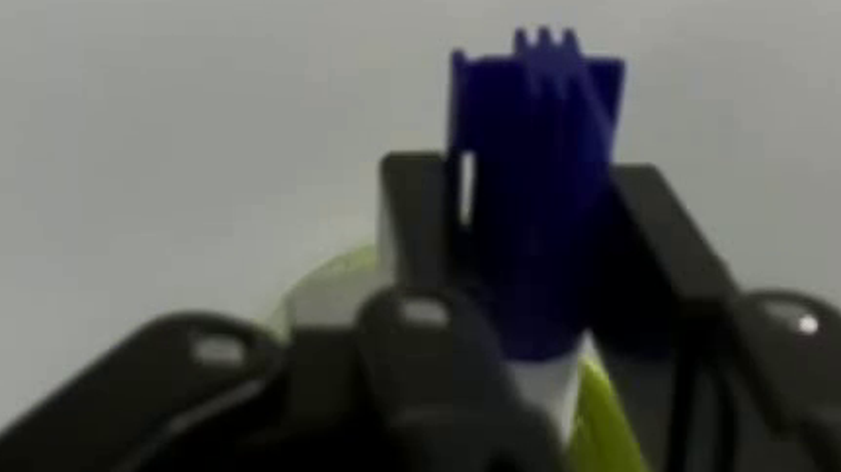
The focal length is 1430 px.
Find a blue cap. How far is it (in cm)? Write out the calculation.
Pixel: (529, 96)
Edges: (524, 360), (539, 31)
Apparent size = √((539 - 524)² + (360 - 31)²) = 329 px
Real size ≈ 3.8 cm
Distance from the camera = focal length × real size / apparent size = 1430 × 3.8 / 329 = 16.5 cm
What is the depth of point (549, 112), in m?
0.157
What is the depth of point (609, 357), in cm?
16.5
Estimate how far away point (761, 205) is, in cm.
36.9
